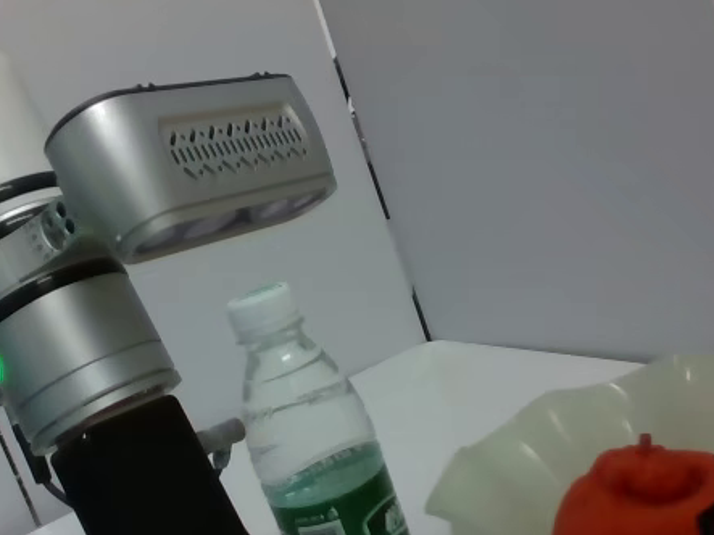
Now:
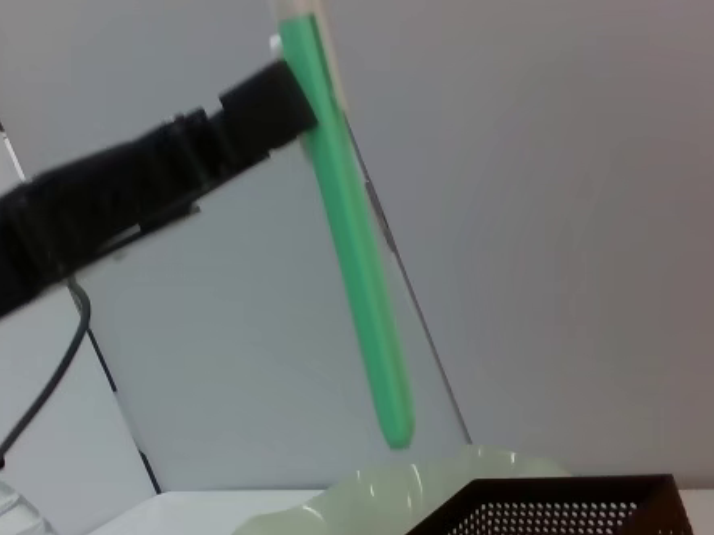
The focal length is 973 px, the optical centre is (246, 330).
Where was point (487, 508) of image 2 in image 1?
out of view
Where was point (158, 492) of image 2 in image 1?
[429, 338]
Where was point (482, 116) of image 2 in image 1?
out of view
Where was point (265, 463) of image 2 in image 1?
[552, 323]
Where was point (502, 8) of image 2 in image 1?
out of view
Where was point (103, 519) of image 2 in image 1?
[374, 360]
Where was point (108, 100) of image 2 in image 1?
out of view
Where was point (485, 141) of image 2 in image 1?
out of view
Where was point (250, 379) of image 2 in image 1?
[547, 235]
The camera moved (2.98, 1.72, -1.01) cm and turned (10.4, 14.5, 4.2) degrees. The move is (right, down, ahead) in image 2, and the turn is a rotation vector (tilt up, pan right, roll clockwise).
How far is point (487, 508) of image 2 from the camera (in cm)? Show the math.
Match in image 1: out of view, so can't triangulate
Depth by eye: about 32.4 cm
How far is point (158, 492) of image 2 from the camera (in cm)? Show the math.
Match in image 1: (429, 338)
Lens distortion: small
Corrected for the turn = (429, 338) rotated by (-10.4, -14.5, -4.2) degrees = (188, 512)
Parallax in x = 188 - 158 = 30 px
Pixels from centre = 188 - 246 = -58 px
Depth = (focal length * move right - pixels from centre * move ahead) / parallax = (973 * 2.98 - (-58) * (-1.01)) / 30 = (2899.54 - 58.58) / 30 = 2840.96 / 30 = 94.7 cm
